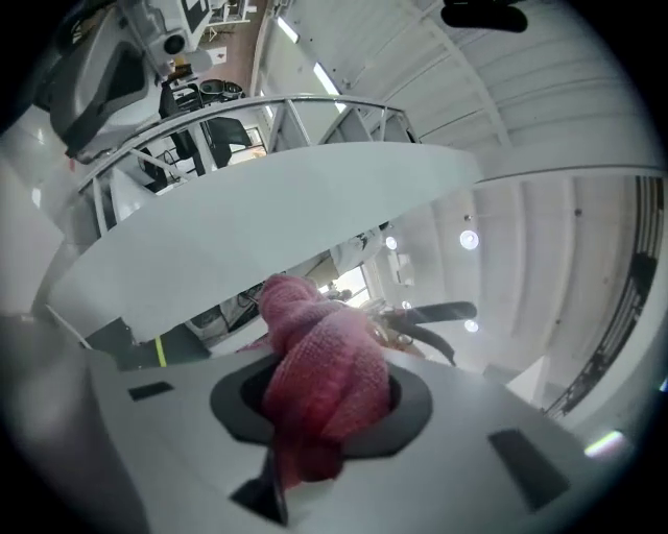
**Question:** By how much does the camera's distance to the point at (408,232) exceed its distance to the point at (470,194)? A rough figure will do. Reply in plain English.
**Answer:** In this image, the point at (408,232) is behind the point at (470,194) by roughly 100 inches.

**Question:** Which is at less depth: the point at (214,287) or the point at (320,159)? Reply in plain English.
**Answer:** Of the point at (214,287) and the point at (320,159), nearest the camera position is the point at (214,287).

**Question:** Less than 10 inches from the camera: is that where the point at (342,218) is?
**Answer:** no

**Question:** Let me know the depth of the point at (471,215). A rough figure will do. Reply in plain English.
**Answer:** Along the camera's viewing axis, the point at (471,215) is 141 inches out.

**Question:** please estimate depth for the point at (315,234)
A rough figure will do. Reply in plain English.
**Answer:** In camera coordinates, the point at (315,234) has a depth of 17 inches.

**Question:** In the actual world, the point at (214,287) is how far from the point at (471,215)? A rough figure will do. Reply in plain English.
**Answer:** The distance of the point at (214,287) from the point at (471,215) is about 223 inches.

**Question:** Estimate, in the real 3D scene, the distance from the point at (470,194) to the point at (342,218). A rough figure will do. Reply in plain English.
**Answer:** Taking depth into account, the point at (470,194) and the point at (342,218) are 201 inches apart.

